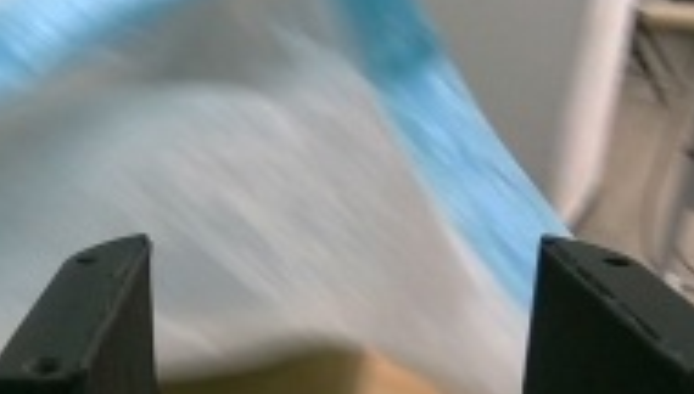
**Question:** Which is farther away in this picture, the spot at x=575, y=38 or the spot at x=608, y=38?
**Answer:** The spot at x=608, y=38 sits farther back.

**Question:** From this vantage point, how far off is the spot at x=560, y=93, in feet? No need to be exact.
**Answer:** Looks like 6 feet.

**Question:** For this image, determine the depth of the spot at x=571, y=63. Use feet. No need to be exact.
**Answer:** 6 feet from the camera.

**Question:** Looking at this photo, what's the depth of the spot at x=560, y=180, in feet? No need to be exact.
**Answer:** 6 feet.

